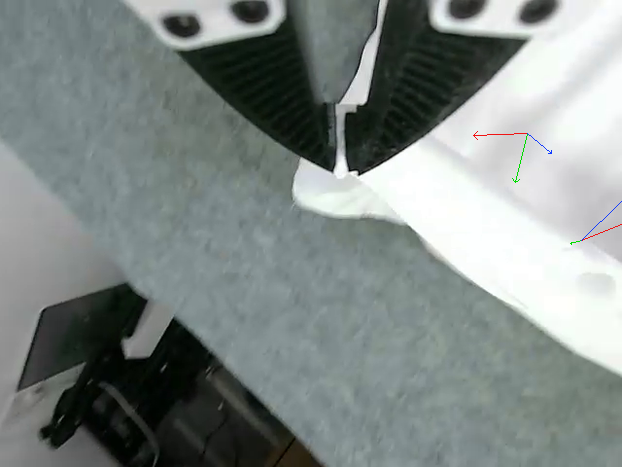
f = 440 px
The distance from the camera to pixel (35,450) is ninety centimetres.
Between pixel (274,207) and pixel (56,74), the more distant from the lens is pixel (56,74).
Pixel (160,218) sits thirty-four centimetres from the camera.
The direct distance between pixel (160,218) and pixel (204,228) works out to four centimetres.
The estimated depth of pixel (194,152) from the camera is thirty-two centimetres.
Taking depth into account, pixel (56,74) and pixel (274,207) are twenty-three centimetres apart.
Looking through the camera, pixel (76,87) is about thirty-six centimetres away.
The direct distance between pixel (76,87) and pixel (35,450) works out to eighty-six centimetres.
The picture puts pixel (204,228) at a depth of thirty-three centimetres.
